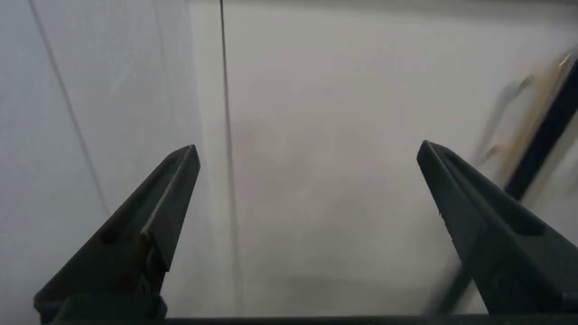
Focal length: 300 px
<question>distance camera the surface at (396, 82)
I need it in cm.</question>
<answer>33.0 cm.</answer>
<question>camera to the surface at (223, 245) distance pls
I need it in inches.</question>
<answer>19.9 in.</answer>
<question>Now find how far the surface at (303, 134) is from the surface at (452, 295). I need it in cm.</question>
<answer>44.7 cm.</answer>
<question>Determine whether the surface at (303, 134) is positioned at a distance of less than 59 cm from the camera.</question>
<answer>Yes.</answer>
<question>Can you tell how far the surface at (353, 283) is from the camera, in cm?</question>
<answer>56.8 cm.</answer>
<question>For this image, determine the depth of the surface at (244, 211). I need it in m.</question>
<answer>0.459 m.</answer>
